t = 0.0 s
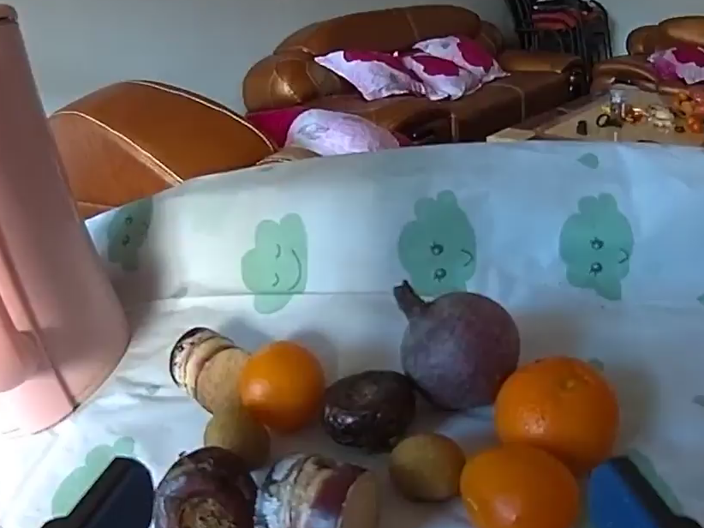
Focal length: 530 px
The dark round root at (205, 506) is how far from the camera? 15.8 centimetres
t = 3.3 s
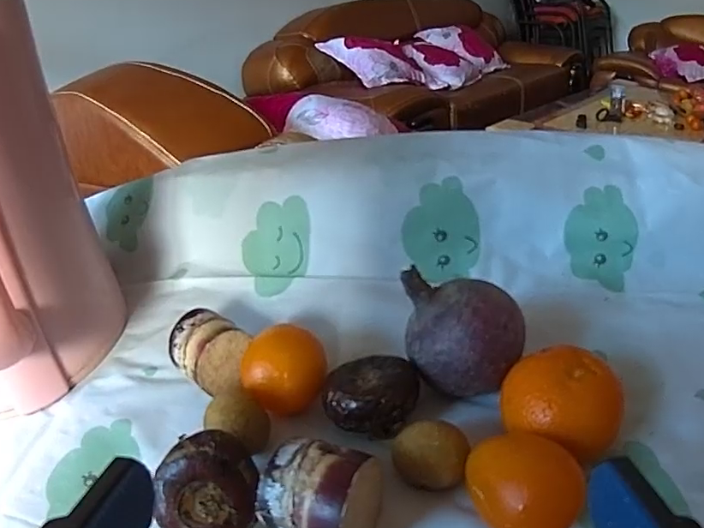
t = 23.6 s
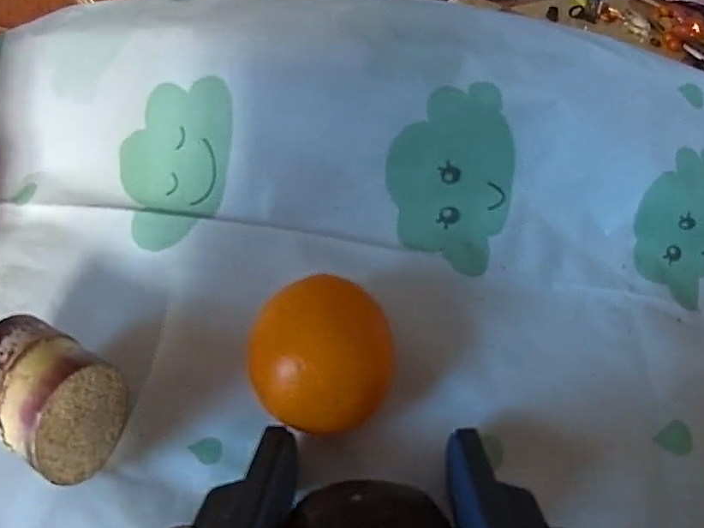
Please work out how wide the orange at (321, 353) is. 3.4 centimetres
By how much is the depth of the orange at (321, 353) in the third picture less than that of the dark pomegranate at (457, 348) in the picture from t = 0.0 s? 8.1 centimetres
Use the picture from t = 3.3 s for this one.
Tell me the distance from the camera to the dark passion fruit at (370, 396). 18.9 centimetres
